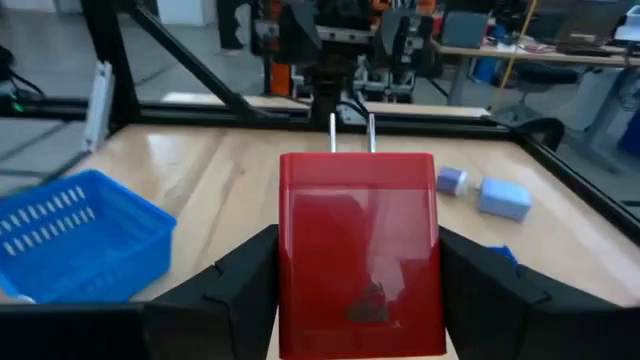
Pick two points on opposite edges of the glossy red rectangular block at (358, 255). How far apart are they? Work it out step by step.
Physical size ≈ 4.1 cm
Edge pixels: (279, 256), (438, 254)
Size in the image = √((438 − 279)² + (256 − 254)²) = 159 px
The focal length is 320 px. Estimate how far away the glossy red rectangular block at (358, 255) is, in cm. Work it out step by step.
Distance from the camera = focal length × physical size / size in the image = 320 × 4.1 / 159 = 8.3 cm
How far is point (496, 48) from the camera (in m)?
1.981
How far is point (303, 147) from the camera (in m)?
0.537
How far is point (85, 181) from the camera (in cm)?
33.1
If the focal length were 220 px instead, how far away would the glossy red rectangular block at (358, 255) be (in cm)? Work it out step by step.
Distance from the camera = focal length × physical size / size in the image = 220 × 4.1 / 159 = 5.7 cm
